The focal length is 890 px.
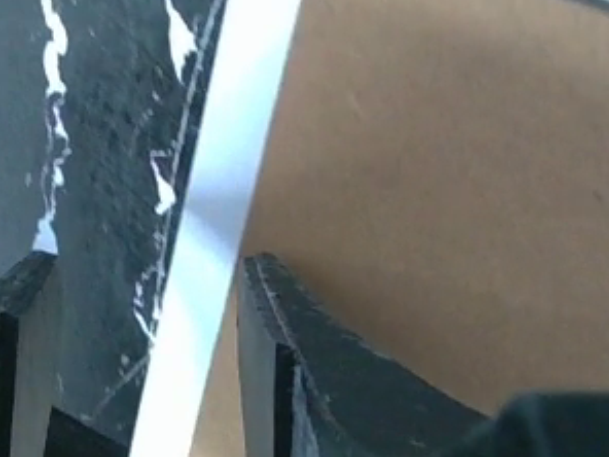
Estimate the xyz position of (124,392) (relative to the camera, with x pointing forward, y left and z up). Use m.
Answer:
(0.220, 0.045, -0.040)

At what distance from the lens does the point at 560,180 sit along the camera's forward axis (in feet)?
0.43

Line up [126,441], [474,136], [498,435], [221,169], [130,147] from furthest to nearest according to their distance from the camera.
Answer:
[126,441] > [130,147] > [221,169] > [474,136] > [498,435]

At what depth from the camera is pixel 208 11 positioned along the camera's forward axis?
0.550ft

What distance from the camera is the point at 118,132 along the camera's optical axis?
0.19 metres

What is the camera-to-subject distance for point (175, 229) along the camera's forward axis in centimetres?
19.1

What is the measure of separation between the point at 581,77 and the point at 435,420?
0.206 ft

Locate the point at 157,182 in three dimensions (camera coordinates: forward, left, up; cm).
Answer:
(19.0, 3.2, 1.0)

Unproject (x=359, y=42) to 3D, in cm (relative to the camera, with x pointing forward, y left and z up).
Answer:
(14.1, -0.8, 2.9)

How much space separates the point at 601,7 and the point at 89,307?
143 millimetres

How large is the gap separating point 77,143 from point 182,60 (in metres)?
0.04

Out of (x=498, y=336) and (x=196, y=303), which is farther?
(x=196, y=303)

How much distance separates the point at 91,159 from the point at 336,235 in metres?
0.07

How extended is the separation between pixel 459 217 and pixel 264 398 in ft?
0.16

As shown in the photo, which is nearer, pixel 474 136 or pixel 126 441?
pixel 474 136

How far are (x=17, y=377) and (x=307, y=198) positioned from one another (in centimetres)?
6.4

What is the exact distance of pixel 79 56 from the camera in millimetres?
192

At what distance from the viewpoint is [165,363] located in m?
0.19

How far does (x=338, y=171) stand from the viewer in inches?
5.93

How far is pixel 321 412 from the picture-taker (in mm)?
81

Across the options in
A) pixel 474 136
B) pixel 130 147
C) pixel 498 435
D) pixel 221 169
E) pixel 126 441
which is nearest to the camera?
pixel 498 435

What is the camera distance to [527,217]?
0.13 meters
